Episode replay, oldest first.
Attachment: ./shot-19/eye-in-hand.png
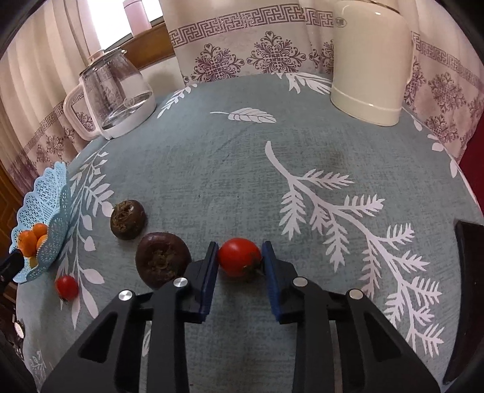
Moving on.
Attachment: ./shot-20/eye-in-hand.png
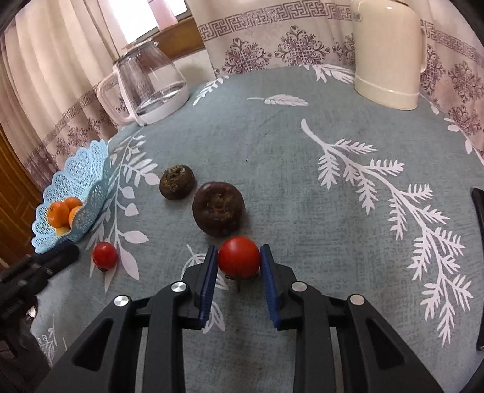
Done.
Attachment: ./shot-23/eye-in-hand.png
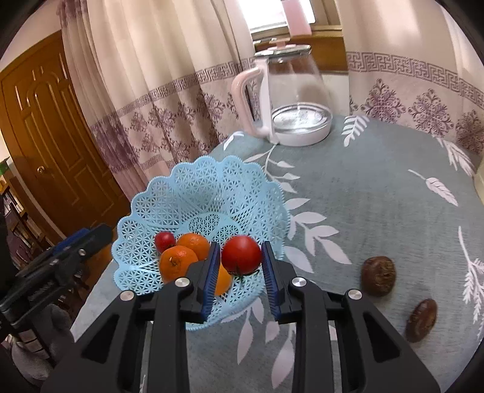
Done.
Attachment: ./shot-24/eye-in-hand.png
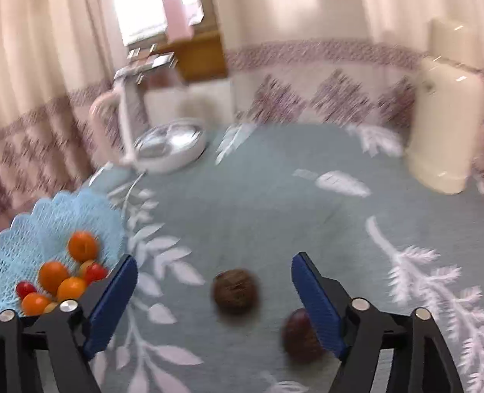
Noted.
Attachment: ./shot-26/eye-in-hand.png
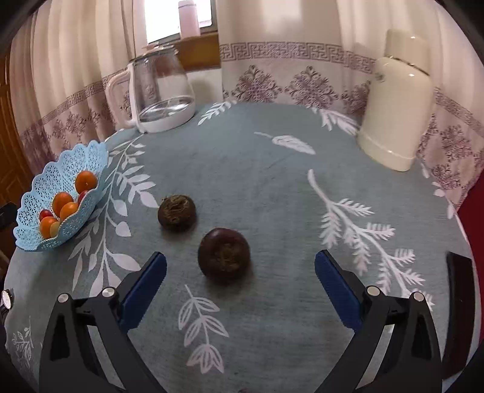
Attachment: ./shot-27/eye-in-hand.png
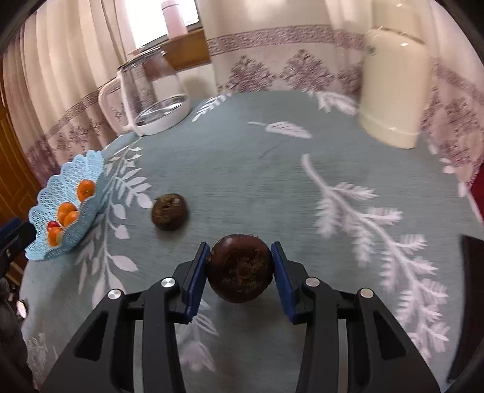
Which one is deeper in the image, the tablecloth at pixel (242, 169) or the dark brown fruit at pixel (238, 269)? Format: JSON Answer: {"result": "tablecloth"}
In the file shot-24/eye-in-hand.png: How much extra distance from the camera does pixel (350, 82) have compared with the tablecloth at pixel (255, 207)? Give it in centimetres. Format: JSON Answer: {"result_cm": 14.8}
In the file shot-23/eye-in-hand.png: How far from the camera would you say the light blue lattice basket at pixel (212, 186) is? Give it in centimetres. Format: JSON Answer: {"result_cm": 26.6}
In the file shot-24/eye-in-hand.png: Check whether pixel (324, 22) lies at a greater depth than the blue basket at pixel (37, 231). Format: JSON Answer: {"result": true}
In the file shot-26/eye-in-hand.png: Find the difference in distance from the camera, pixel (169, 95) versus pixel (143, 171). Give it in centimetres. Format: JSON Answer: {"result_cm": 12.0}
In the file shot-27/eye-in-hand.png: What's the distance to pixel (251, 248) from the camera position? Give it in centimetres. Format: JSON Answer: {"result_cm": 10.4}
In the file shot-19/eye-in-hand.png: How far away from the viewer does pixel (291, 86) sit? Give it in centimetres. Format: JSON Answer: {"result_cm": 29.4}
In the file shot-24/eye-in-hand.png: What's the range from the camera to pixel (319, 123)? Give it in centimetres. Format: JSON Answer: {"result_cm": 47.3}
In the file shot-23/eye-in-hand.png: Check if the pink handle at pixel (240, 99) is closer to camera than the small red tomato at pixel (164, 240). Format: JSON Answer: {"result": false}
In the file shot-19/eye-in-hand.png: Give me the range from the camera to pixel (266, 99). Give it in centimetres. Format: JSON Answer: {"result_cm": 27.0}
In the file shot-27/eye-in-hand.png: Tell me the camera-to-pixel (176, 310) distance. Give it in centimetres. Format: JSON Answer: {"result_cm": 6.2}
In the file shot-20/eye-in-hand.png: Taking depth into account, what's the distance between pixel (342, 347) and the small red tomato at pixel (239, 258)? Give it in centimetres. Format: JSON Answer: {"result_cm": 7.6}
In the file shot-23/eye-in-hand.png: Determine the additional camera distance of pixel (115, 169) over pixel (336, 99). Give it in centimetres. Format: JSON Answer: {"result_cm": 81.6}
